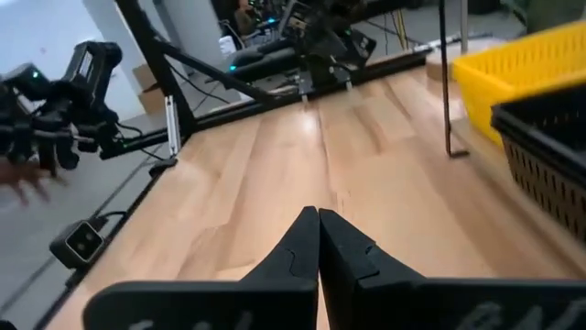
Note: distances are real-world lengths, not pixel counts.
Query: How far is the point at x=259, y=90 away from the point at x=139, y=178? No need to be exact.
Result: The distance is about 0.34 m.
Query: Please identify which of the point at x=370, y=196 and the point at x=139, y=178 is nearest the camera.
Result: Looks like the point at x=370, y=196.
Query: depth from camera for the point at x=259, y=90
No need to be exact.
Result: The camera is 0.73 m from the point at x=259, y=90.
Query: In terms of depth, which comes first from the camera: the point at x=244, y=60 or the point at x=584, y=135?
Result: The closer one is the point at x=584, y=135.
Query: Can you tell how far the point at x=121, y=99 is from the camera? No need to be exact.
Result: That's 3.89 m.
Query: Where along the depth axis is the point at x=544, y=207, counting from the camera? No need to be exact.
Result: 0.20 m from the camera.
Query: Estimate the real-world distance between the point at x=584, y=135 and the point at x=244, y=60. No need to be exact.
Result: Looks like 1.00 m.
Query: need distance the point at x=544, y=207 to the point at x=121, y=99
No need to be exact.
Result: Just about 4.50 m.
